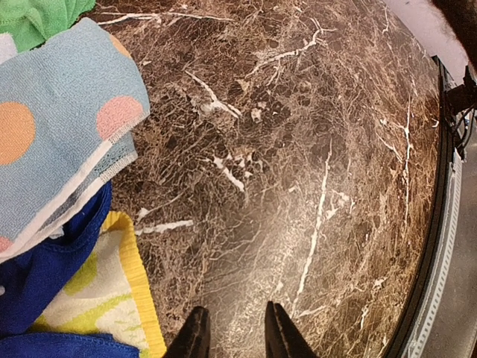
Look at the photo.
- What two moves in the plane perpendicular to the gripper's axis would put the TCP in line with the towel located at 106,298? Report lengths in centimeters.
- It's 9.6cm to the left and 5.9cm down in the gripper's frame.
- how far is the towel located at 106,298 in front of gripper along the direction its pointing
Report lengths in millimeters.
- I'd say 48mm.
